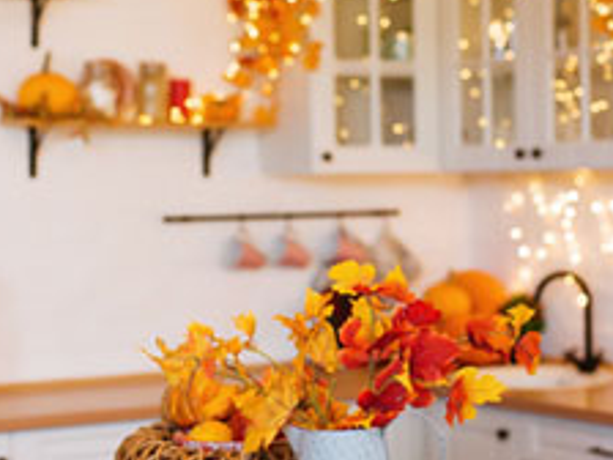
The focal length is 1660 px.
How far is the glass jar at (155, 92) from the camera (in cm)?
481.6
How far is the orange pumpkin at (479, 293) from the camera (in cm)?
528.5
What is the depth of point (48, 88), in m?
4.578
